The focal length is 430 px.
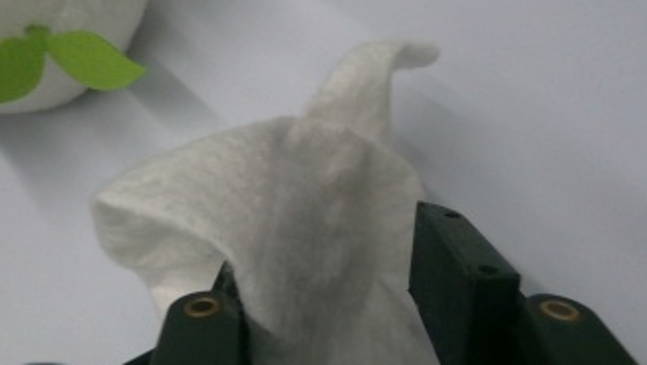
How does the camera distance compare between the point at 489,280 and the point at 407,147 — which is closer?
the point at 489,280

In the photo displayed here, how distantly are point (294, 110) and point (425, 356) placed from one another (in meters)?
0.107

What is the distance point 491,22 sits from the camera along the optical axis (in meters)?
0.168

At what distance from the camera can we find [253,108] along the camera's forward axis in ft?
0.576

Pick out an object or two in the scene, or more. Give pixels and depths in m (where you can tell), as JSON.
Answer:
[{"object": "wipe", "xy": [308, 227]}, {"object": "green leaf", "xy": [40, 60], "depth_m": 0.151}]

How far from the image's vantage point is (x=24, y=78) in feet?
0.493

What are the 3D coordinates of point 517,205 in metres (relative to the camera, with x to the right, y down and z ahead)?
(0.062, 0.008, 0.141)

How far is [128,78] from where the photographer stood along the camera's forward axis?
0.517ft

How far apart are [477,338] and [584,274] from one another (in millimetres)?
83

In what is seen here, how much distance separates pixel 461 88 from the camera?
161 millimetres

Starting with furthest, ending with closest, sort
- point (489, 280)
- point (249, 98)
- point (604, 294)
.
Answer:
1. point (249, 98)
2. point (604, 294)
3. point (489, 280)

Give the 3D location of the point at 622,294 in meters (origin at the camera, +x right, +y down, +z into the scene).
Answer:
(0.087, 0.033, 0.125)

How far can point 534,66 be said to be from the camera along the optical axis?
158 mm

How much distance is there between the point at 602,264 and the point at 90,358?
173 millimetres

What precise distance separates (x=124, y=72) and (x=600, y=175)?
166 millimetres

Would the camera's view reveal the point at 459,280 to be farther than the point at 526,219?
No

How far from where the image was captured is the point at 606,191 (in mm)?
137

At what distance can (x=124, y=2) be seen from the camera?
16.6 cm
